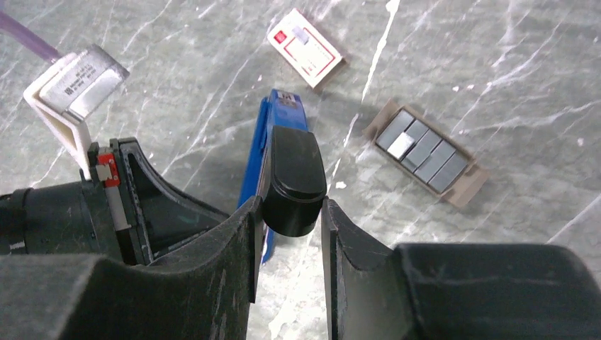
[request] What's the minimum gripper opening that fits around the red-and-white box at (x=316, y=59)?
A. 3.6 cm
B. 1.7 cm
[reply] A
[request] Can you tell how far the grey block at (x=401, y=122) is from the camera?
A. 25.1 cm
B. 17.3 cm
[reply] A
